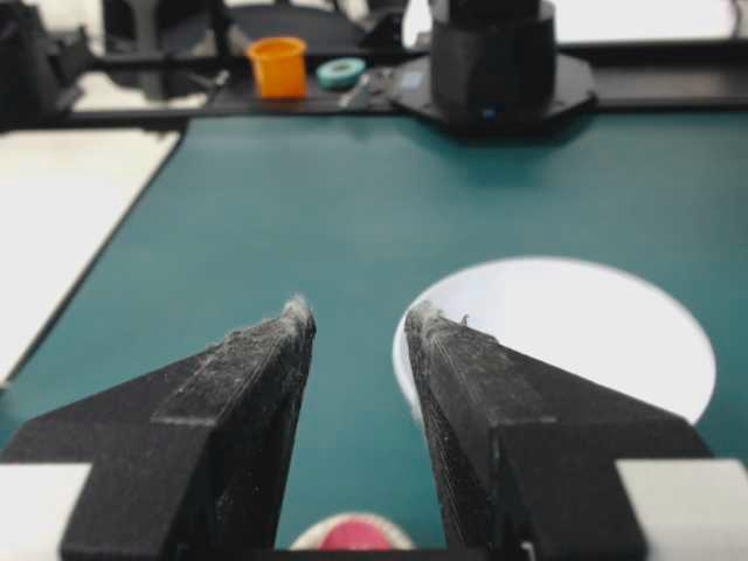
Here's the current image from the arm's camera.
Q: Is it the orange cup or the bowl that's closer to the camera?
A: bowl
Q: Measure the width of the orange cup from the image. (Unit: centimeters)
A: 5.8
Q: How long would a straight line from the bowl seen at (584, 329) to the orange cup seen at (278, 66) be in centimeters?
A: 51.0
